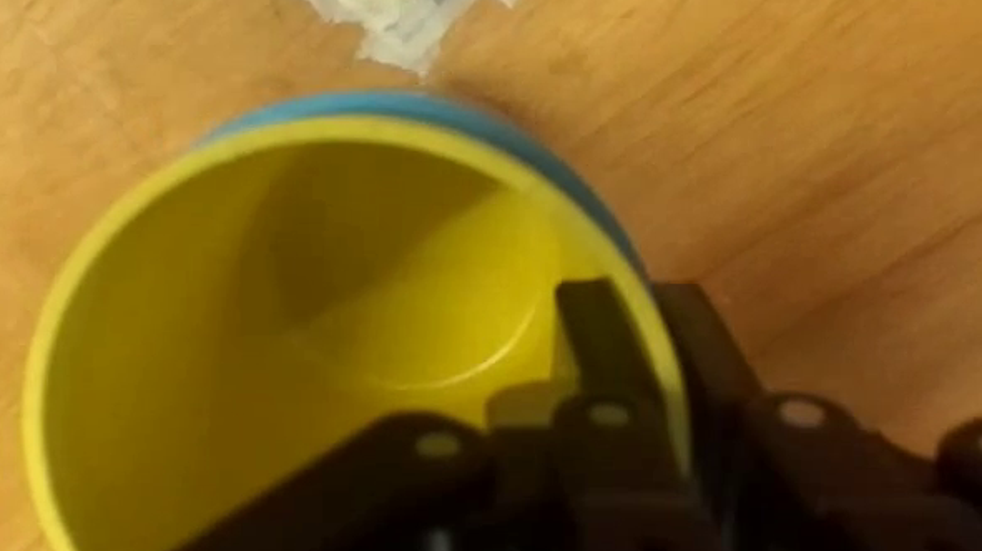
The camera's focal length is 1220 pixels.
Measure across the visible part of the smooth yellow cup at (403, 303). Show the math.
Actual size ≈ 7.9 cm
Opposite edges: (24, 397), (622, 249)
Apparent size = √((622 − 24)² + (397 − 249)²) = 616 px
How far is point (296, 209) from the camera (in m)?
0.224
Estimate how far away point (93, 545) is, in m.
0.165
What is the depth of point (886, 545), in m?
0.098
